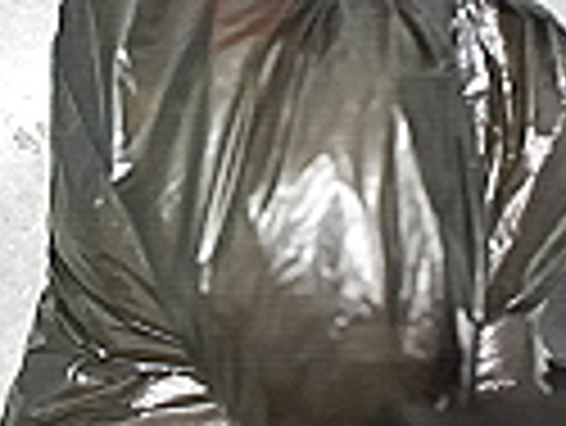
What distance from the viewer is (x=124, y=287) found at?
13.6 cm

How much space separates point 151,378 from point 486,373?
10.3 centimetres

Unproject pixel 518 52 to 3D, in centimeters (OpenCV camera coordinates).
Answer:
(7.6, -5.2, 13.9)

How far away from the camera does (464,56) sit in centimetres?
13.8

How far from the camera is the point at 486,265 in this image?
13.0 cm

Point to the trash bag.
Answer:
(246, 296)

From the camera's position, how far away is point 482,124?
0.14 metres

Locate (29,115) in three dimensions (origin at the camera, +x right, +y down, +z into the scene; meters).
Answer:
(-0.421, -0.162, 0.653)

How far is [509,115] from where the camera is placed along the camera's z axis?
0.14 m

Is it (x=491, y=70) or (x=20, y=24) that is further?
(x=20, y=24)

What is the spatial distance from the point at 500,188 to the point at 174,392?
0.12 metres

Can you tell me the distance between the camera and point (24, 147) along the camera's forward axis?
2.121 feet

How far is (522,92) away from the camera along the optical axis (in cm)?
13.7

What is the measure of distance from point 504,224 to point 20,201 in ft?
2.32

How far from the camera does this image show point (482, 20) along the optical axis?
141mm

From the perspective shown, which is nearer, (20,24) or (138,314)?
(138,314)

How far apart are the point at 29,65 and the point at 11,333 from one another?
439 millimetres
